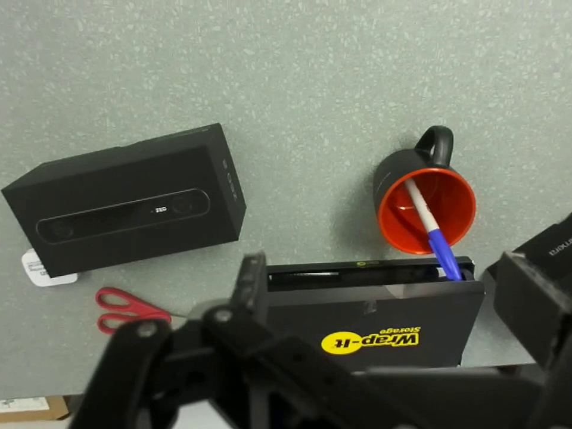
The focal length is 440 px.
What depth would a depth sensor at the camera report for point [236, 115] (cm)? Number only.
Answer:
44.9
how far away is point [3, 154] from the camera in this shot
In cm, please. Number only.
Answer:
47.4
camera distance: point [95, 336] less than point [180, 59]? Answer yes or no.
Answer:
No.
In the actual world, the pen at [435, 236] is how far from point [236, 115] (cm)? Number only.
Answer:
23.0
distance from camera to the pen at [435, 236] (cm)? Number only.
Answer:
40.6
